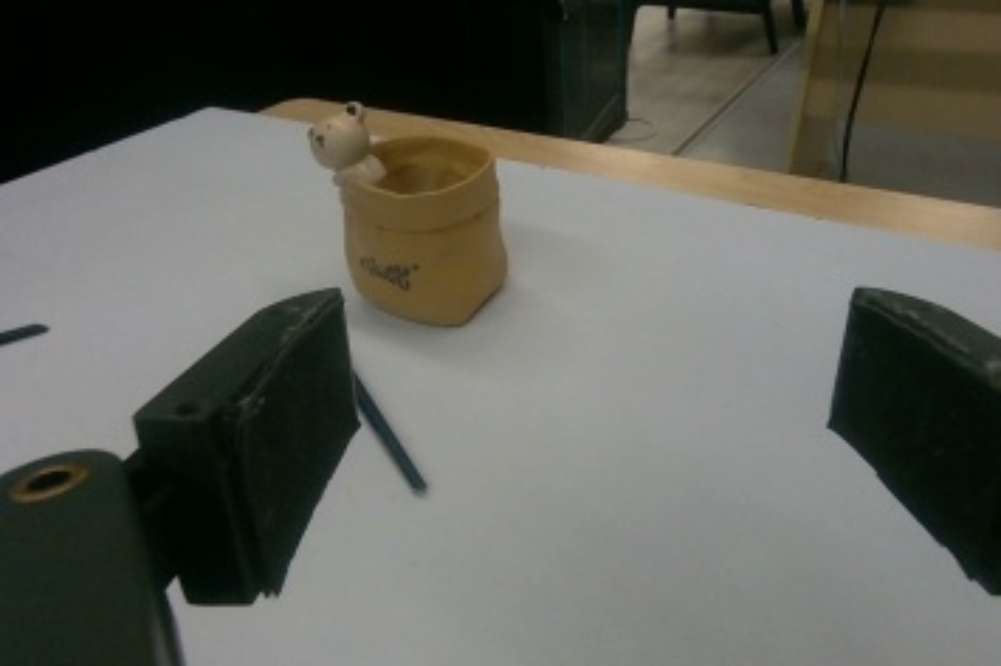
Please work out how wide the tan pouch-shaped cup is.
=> 7.7 centimeters.
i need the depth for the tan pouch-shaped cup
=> 29.1 centimeters.
